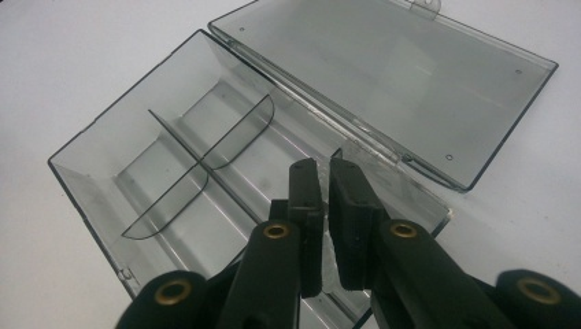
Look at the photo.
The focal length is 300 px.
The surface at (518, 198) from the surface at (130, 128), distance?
0.237 metres
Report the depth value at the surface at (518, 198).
0.158 metres
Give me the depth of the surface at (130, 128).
0.199 metres
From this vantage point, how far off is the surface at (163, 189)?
0.203 metres
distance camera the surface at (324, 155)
0.186 metres
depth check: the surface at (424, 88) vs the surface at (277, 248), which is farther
The surface at (424, 88)
